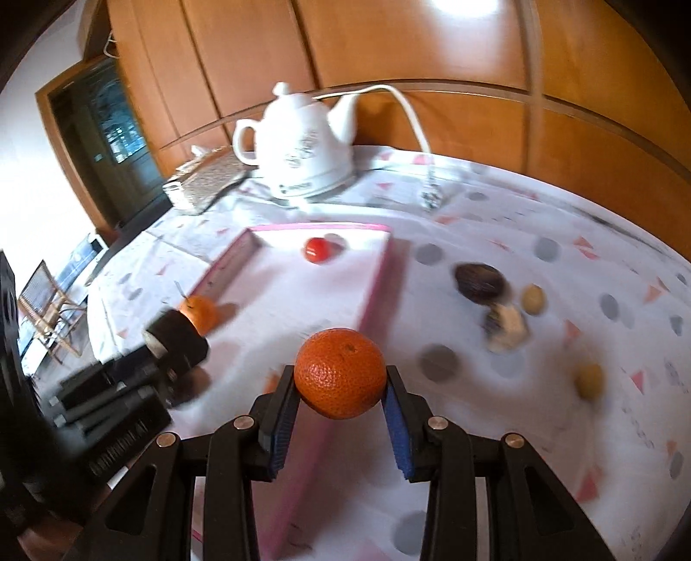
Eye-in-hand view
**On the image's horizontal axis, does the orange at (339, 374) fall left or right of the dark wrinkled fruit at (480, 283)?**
left

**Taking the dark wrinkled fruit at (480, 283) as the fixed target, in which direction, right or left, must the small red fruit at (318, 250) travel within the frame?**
right

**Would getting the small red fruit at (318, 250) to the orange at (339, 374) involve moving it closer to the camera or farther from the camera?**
closer

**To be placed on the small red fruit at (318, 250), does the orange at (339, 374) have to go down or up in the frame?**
up

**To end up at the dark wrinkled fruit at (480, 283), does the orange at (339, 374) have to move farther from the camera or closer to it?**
farther

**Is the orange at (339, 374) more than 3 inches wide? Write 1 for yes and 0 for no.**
0

